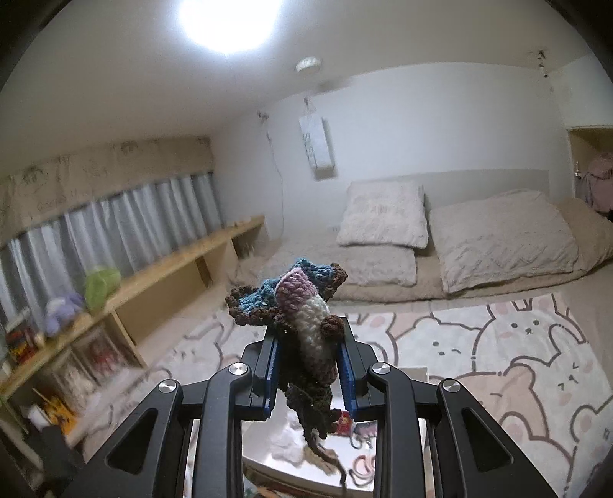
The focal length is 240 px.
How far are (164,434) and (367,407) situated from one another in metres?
0.062

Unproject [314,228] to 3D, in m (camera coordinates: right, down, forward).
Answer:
(0.034, -0.203, 1.348)

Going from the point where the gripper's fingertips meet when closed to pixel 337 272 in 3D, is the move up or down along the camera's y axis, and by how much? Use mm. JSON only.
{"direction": "up", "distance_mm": 31}

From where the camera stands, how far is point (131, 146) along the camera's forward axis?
0.842 meters

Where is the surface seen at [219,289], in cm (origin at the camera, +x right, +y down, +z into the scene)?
(-49.3, 14.0, 123.6)

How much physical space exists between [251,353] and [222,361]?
2.415ft

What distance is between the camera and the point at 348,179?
3.810 ft

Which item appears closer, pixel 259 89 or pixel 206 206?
pixel 259 89

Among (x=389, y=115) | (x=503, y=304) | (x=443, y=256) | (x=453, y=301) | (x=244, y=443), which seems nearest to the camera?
(x=244, y=443)

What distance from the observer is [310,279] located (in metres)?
0.123

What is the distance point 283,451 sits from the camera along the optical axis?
364 mm

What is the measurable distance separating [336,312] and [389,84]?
110.3cm

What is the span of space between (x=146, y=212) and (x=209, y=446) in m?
1.282

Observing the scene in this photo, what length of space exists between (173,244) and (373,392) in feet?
4.384

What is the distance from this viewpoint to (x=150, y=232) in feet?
3.306

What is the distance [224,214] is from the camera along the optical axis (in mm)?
1537

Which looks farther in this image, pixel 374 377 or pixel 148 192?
pixel 148 192

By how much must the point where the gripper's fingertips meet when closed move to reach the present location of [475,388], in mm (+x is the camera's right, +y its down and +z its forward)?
(383, 251, 258)

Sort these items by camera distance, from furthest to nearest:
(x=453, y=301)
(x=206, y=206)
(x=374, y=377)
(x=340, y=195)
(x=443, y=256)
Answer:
(x=206, y=206), (x=340, y=195), (x=443, y=256), (x=453, y=301), (x=374, y=377)

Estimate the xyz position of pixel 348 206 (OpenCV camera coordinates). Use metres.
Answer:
(0.183, -0.264, 1.061)

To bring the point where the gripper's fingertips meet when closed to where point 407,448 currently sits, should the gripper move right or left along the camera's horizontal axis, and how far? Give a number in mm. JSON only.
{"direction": "right", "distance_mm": 24}

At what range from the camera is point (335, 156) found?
1133 mm

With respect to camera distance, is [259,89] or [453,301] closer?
[453,301]

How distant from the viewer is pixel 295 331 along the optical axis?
102mm

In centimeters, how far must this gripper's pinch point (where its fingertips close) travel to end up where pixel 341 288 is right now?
79.0

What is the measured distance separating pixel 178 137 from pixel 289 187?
771mm

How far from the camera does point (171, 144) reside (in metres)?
1.079
